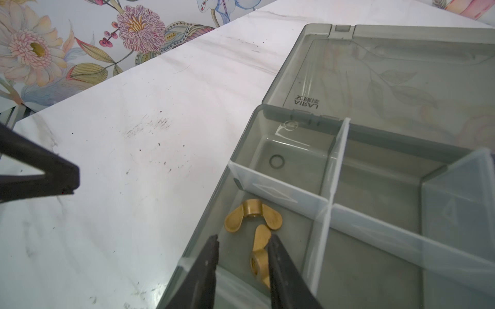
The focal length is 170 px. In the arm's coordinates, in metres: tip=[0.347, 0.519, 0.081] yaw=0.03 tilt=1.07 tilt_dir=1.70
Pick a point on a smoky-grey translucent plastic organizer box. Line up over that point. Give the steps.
Smoky-grey translucent plastic organizer box: pixel (267, 112)
Where the gripper would land: (250, 251)
Offset right in the picture ≈ 0.024 m
Offset up in the picture ≈ 0.104 m
Picture right, in the arm's axes = (cos(yaw), sin(yaw)) = (cos(0.03), sin(0.03)) = (1.000, 0.030)
Picture up, in the arm's axes = (-sin(yaw), cos(yaw)) = (-0.030, 1.000)
Move = offset right × picture right + offset up × picture up = 0.024 × (1.000, 0.030) + 0.104 × (-0.030, 1.000) = (0.021, 0.105) m
Goal = tip + move = (0.347, 0.519) + (0.021, 0.105) = (0.368, 0.624) m
Distance to move = √(0.021² + 0.105²) = 0.107 m
Lined up before moving (within 0.02 m)? 0.107 ≥ 0.02, so no
